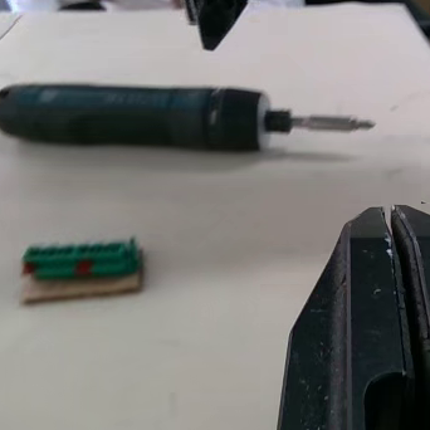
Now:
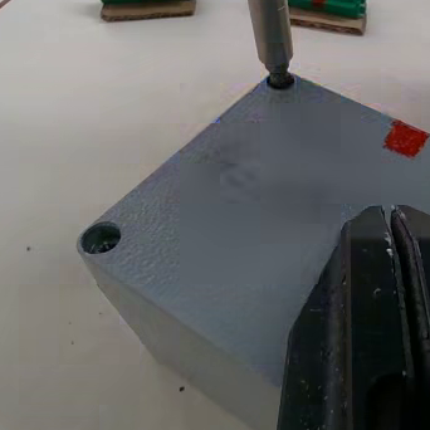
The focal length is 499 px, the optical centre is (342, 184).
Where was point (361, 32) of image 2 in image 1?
[138, 288]
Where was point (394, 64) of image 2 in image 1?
[176, 321]
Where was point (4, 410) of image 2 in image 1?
out of view
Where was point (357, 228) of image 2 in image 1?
on the gripper
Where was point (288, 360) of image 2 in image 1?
on the gripper
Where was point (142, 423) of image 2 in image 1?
out of view
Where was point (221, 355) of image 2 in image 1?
out of view
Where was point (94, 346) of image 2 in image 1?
out of view
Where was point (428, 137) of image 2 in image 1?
out of view
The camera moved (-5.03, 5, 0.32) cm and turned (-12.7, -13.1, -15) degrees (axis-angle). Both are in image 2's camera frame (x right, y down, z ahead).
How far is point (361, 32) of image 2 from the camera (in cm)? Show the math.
In image 1: (138, 288)
Lens distortion: small
Corrected for the turn = (138, 288) rotated by (12.7, 13.1, 15) degrees = (258, 136)
Disparity in y = 136 - 32 = 104 px
Pixels from centre = 136 - 184 = -48 px
Depth = (focal length * move down - pixels from centre * move ahead) / disparity = (499 * 5 - (-48) * 0.32) / 104 = (2495 - (-15.36)) / 104 = 2510.36 / 104 = 24.1 cm
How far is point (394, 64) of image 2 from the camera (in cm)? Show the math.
In image 1: (176, 321)
Lens distortion: small
Corrected for the turn = (176, 321) rotated by (12.7, 13.1, 15) degrees = (284, 175)
Disparity in y = 175 - 64 = 111 px
Pixels from centre = 175 - 184 = -9 px
Depth = (focal length * move down - pixels from centre * move ahead) / disparity = (499 * 5 - (-9) * 0.32) / 111 = (2495 - (-2.88)) / 111 = 2497.88 / 111 = 22.5 cm
